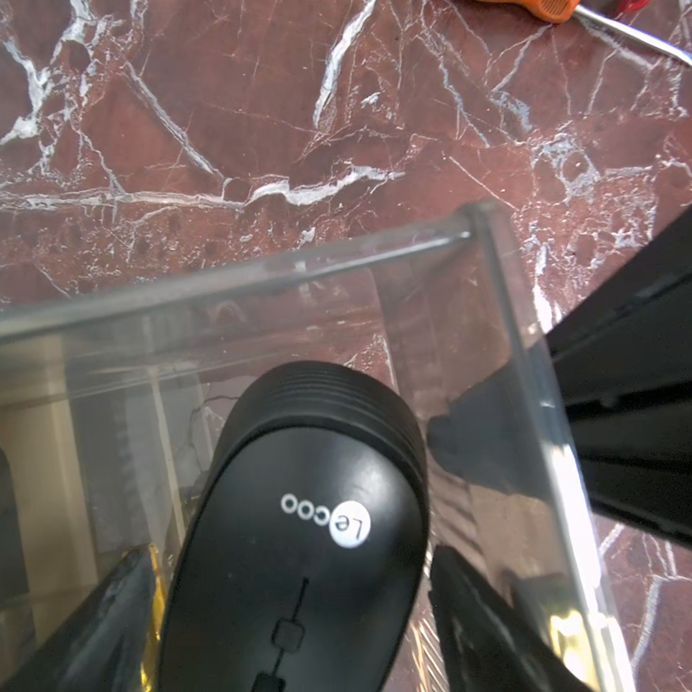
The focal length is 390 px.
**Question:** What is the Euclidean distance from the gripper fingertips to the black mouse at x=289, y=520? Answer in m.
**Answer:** roughly 0.012 m

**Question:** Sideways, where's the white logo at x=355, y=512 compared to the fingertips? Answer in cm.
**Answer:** Roughly 1.5 cm to the right.

